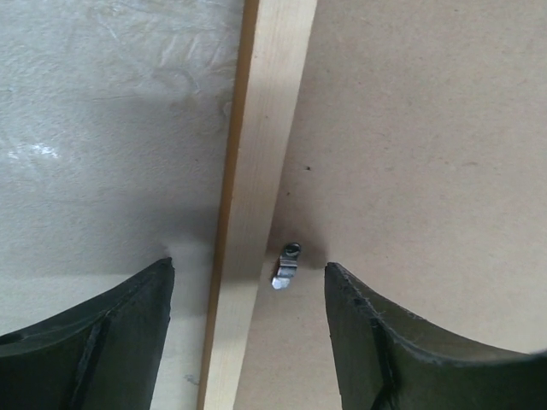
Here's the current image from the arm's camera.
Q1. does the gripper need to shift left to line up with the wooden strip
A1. no

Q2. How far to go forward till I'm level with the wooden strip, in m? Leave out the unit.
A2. 0.025

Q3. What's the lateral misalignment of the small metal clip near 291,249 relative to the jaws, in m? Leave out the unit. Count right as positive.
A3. 0.018

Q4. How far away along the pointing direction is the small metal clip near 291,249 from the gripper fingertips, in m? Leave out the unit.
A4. 0.011

